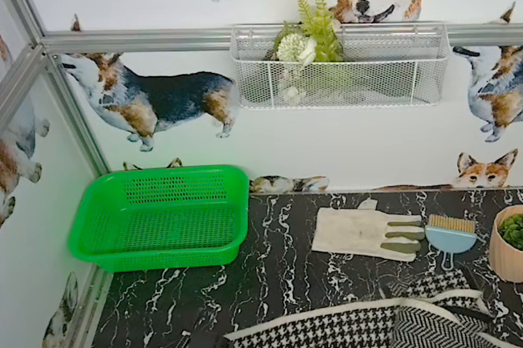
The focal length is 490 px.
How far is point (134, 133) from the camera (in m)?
1.136
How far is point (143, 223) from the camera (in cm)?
118.4
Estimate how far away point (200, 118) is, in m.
1.102
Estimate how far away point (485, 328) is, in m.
0.960
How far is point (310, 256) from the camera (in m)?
1.119
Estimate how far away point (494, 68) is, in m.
1.031
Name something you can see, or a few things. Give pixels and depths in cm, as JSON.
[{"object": "green plastic basket", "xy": [123, 219], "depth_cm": 118.5}, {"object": "artificial fern and white flowers", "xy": [312, 42], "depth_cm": 83.2}]
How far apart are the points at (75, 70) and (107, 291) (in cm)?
46.9
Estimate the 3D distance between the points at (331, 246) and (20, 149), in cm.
64.6
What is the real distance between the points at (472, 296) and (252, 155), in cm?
61.9
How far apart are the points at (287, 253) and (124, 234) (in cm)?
39.5
